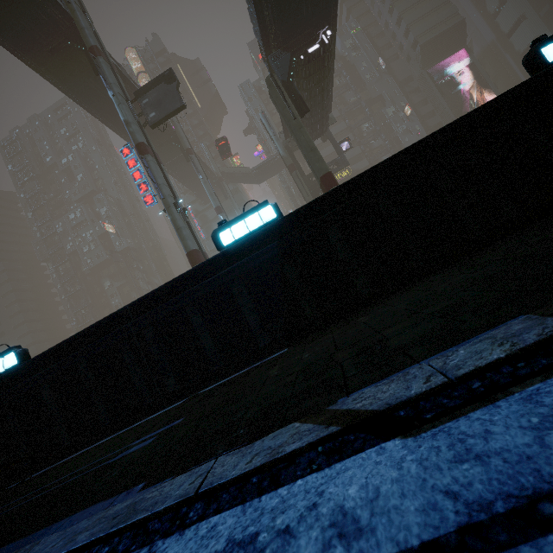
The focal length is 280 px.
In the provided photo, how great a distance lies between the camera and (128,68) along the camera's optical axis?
66.6 metres

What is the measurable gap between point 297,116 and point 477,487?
21100mm

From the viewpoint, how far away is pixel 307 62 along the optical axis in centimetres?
2042

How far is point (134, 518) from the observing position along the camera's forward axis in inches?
53.1

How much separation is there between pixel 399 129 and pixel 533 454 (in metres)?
68.4

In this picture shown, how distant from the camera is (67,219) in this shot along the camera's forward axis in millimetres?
66938

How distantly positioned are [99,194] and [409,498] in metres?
80.2

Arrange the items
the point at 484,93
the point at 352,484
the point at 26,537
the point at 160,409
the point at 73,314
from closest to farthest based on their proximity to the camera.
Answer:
the point at 352,484 → the point at 26,537 → the point at 160,409 → the point at 484,93 → the point at 73,314

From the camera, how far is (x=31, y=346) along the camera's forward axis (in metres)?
70.1

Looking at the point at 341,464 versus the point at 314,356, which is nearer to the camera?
the point at 341,464

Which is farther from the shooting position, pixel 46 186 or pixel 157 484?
pixel 46 186

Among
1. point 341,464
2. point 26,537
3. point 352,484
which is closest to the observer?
point 352,484

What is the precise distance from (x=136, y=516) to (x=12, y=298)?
3852 inches

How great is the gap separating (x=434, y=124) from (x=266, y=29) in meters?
53.1

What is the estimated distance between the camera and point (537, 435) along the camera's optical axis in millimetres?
713

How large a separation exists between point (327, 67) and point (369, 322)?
2564 cm

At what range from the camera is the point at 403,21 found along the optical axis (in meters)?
53.6

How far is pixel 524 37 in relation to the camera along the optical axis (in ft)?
204

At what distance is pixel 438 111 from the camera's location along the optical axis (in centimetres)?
5681

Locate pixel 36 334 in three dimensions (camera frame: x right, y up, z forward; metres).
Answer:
(-62.27, -15.15, 71.81)

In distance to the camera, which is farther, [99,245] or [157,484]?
[99,245]

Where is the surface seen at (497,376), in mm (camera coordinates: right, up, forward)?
(862, -389, 1079)

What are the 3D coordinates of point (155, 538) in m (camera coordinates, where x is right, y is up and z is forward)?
(-0.52, -1.13, 1.19)
